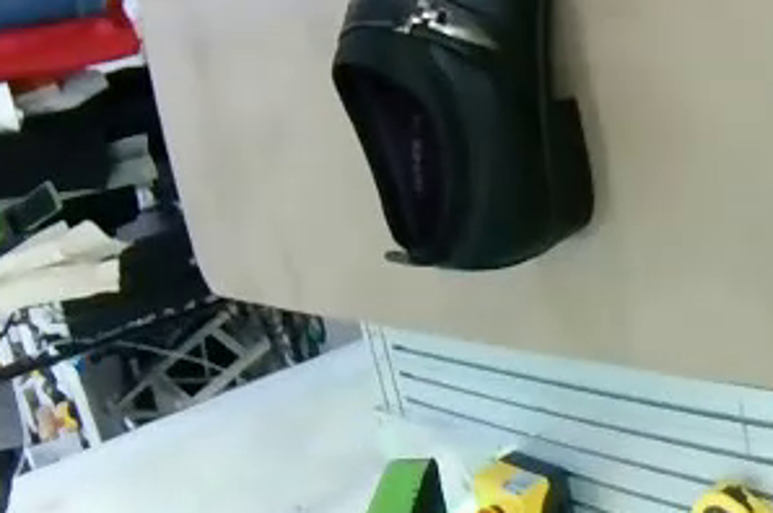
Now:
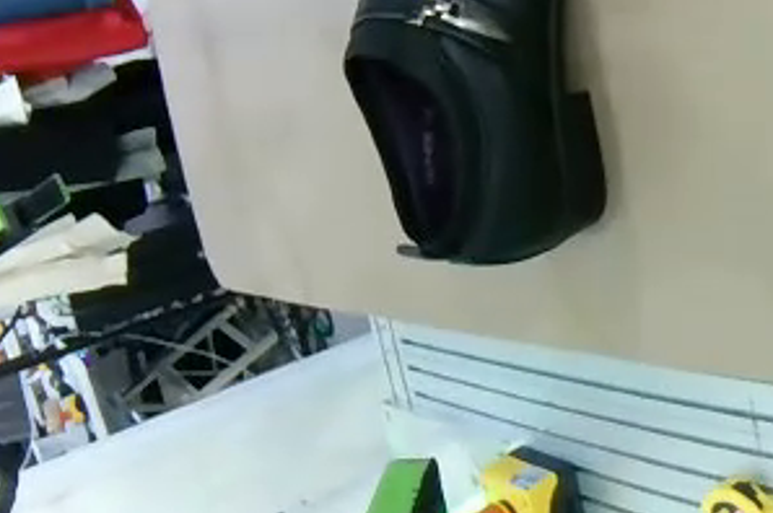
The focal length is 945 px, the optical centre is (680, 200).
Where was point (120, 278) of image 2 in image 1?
[113, 285]
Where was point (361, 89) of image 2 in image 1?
[350, 97]
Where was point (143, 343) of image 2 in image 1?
[136, 350]
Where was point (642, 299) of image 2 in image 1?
[630, 304]
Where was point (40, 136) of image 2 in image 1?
[32, 143]
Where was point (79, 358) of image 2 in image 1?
[71, 366]
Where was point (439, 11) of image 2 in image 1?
[426, 19]
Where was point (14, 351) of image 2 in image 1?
[7, 357]
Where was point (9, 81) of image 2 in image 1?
[1, 88]
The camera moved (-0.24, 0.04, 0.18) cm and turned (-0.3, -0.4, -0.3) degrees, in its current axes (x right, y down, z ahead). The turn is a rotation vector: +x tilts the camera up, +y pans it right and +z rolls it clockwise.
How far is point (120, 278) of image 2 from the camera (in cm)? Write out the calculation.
Same point in image 1: (113, 285)
Lens distortion: too large to triangulate
Depth ≈ 155.5 cm
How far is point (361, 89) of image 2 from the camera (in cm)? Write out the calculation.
Same point in image 1: (350, 97)
Lens distortion: too large to triangulate
Depth ≈ 44.6 cm
